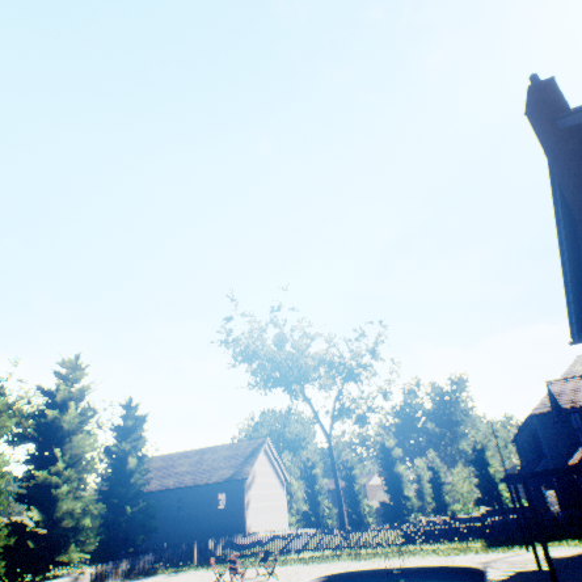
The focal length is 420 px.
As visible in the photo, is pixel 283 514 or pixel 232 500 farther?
pixel 283 514

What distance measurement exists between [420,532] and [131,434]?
22.3 metres

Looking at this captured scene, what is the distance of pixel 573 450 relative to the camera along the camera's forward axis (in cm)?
2643

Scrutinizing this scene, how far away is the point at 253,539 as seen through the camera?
2868 centimetres

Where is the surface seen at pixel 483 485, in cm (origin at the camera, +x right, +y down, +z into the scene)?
(2312, 2363, 4997)

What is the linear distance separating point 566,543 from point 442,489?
3340 centimetres

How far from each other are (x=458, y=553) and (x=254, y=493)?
2592 cm

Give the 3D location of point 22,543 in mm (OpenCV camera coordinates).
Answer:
(-15167, 14327, 23297)

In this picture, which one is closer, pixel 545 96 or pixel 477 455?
pixel 545 96

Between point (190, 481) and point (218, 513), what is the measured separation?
4653 mm

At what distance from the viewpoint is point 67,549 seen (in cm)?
2337

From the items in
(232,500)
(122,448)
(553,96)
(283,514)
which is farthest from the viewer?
(283,514)

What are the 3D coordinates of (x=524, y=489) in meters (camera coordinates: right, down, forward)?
(6.95, 5.95, 12.33)

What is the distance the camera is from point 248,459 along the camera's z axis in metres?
43.9

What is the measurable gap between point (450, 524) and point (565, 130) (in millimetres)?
23230

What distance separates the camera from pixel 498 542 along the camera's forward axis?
23.9 meters

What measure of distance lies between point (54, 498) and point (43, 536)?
6.52 feet

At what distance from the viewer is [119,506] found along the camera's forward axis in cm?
3032

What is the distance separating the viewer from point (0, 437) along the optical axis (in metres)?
22.4

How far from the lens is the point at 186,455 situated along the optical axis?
4921cm

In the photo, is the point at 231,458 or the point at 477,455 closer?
the point at 231,458

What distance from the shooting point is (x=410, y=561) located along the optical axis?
19.9m

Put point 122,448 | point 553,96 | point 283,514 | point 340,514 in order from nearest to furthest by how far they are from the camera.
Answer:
1. point 553,96
2. point 122,448
3. point 340,514
4. point 283,514
